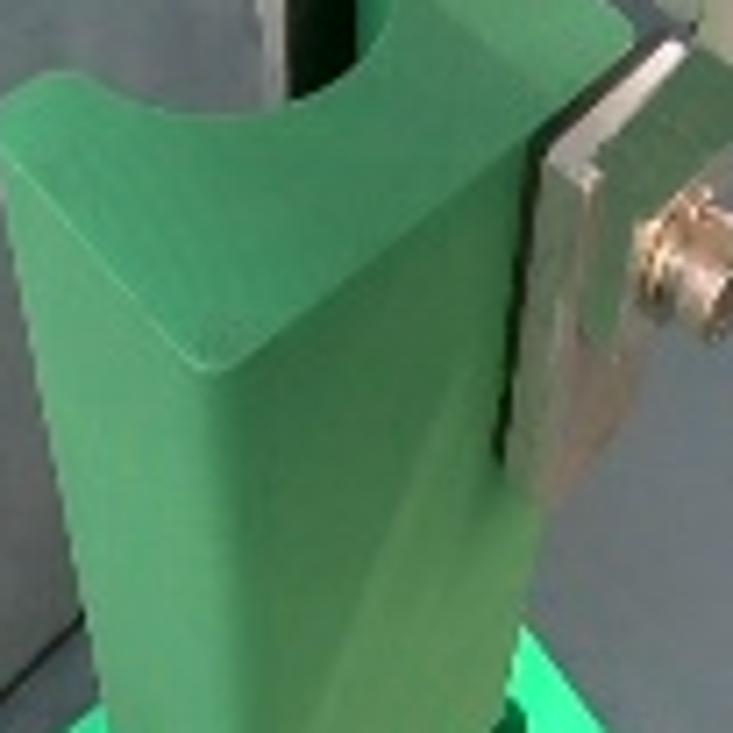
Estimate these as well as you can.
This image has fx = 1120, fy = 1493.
Query: How far off is the green bar at (288, 487) from whoever took this picture?
Result: 5.0 in
Query: The surface at (530, 188) — depth?
Result: 5.1 in
Query: Relative to the camera, is the surface at (209, 430) farther off than the surface at (537, 722)?
Result: no
Query: What's the distance to the surface at (437, 188) from the camera position?
Result: 4.8 in
Query: So is the surface at (558, 74) further from the camera than 4 in, would you say?
Result: yes
